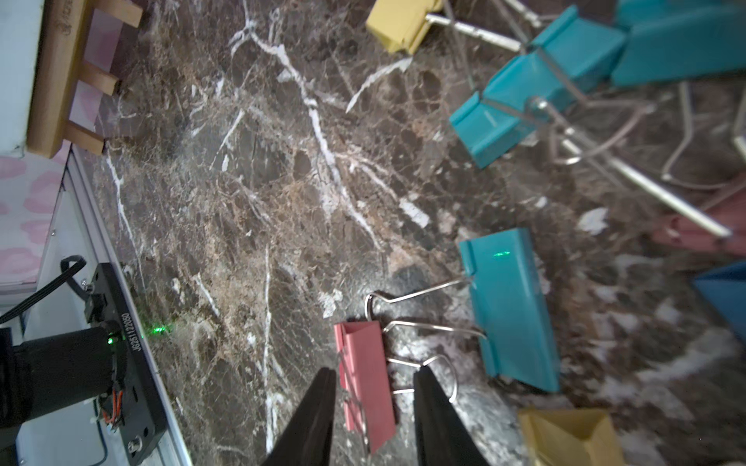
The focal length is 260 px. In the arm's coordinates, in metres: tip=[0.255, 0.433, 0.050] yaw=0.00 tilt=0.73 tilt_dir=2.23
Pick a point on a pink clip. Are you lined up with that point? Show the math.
Pink clip: pixel (365, 383)
Where the gripper would land if lowered vertically: (409, 351)
Offset right in the image ≈ -0.016 m
Offset up in the image ≈ -0.011 m
Image right, in the arm's axes = (cos(yaw), sin(yaw)) = (cos(0.00), sin(0.00)) = (1.000, 0.000)
Image up, in the arm's axes = (-sin(yaw), cos(yaw)) = (0.000, 1.000)
Move = offset right × image right + offset up × image up = -0.016 × (1.000, 0.000) + (-0.011) × (0.000, 1.000) = (-0.016, -0.011) m
Goal = tip + move = (0.255, 0.433) + (-0.016, -0.011) = (0.239, 0.422) m
Distance to move = √((-0.016)² + (-0.011)²) = 0.019 m
Lined up (within 0.02 m)? 0.019 < 0.02, so yes
